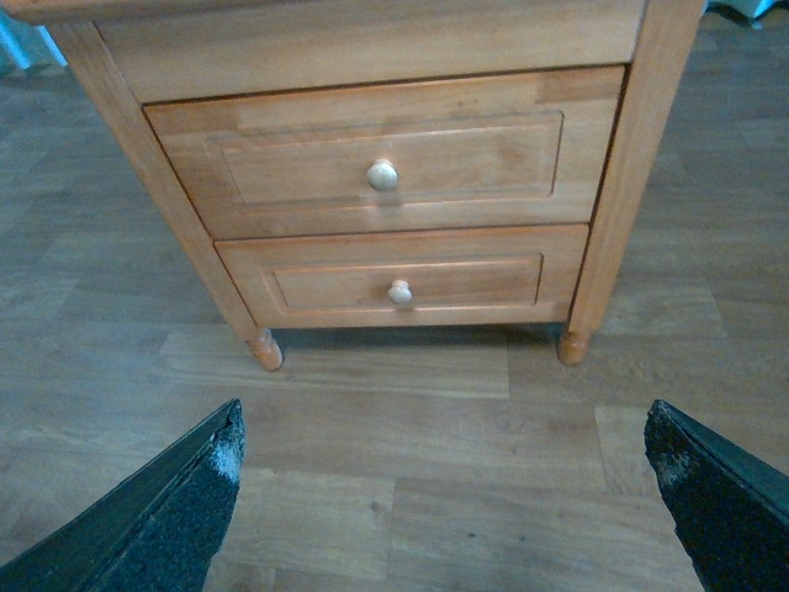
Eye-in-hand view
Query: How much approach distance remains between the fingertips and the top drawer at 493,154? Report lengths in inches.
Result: about 13.2 inches
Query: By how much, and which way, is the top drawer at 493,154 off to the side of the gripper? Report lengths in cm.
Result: right 7.2 centimetres
